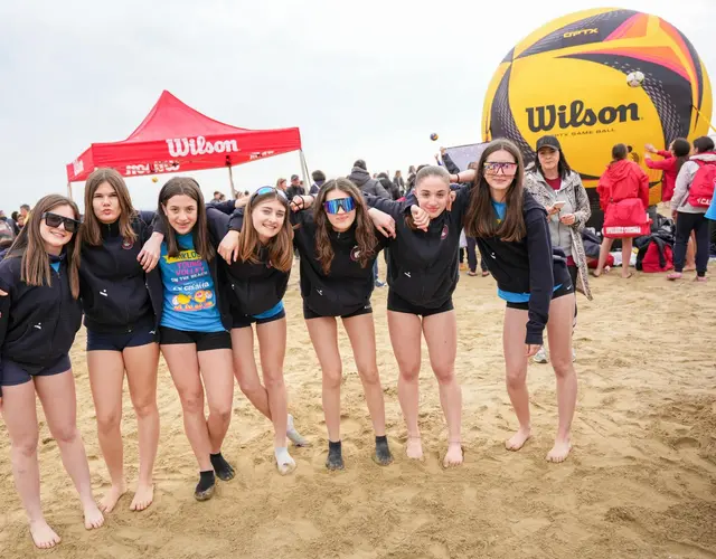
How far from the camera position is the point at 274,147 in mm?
9125

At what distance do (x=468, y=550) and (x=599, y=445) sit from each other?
4.30 feet

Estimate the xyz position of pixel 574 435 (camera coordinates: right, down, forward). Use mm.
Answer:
(1436, 1035, 3346)

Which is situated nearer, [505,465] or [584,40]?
[505,465]

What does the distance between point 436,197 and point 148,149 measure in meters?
7.24

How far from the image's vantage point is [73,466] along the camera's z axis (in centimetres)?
277

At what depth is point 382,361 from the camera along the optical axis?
5.01 meters

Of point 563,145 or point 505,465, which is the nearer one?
point 505,465

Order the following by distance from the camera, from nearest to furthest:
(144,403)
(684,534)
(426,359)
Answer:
(684,534) → (144,403) → (426,359)

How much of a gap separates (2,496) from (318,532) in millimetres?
2090

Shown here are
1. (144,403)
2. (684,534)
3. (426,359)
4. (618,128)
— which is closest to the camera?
(684,534)

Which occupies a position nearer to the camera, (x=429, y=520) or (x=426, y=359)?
(x=429, y=520)

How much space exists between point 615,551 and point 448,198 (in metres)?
1.91

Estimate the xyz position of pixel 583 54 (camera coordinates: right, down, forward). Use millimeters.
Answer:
(3550, -3550, 7941)

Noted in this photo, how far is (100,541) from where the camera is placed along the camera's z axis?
2.69 meters

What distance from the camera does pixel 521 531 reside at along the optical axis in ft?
8.18

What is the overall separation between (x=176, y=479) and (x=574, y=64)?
8020mm

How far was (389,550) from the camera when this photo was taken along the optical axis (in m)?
2.44

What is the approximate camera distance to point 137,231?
279 cm

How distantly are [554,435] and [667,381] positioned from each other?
132 cm

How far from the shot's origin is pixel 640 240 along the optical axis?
8297 millimetres

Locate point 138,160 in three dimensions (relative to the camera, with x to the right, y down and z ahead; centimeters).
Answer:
(-370, -200, 848)

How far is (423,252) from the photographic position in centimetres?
282
